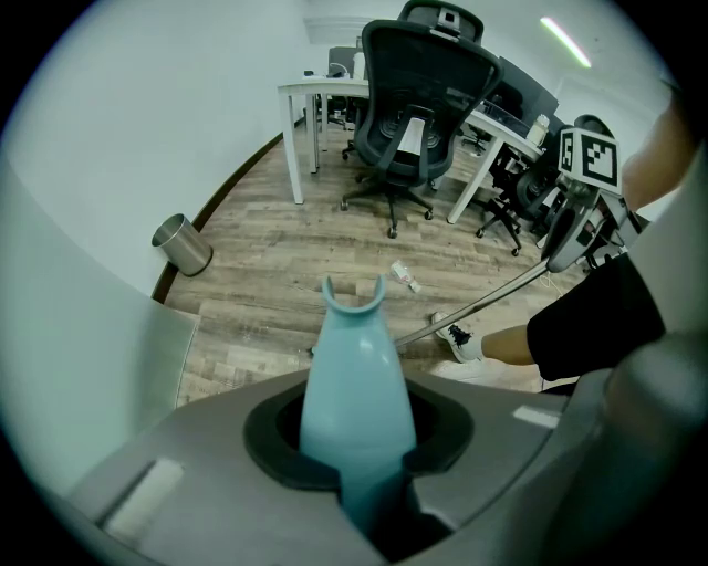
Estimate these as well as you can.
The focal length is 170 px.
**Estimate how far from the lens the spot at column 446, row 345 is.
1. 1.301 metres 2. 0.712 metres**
2. 0.712 metres

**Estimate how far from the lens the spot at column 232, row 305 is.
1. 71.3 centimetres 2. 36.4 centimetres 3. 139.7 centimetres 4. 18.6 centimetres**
1. 71.3 centimetres

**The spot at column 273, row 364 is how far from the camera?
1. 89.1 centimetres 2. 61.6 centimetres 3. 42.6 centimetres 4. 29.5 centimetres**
2. 61.6 centimetres

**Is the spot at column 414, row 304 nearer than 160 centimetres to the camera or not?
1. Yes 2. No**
1. Yes

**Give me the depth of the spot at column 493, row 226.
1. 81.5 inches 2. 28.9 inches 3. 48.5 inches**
3. 48.5 inches

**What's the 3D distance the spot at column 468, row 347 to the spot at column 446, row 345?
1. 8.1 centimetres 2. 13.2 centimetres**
2. 13.2 centimetres

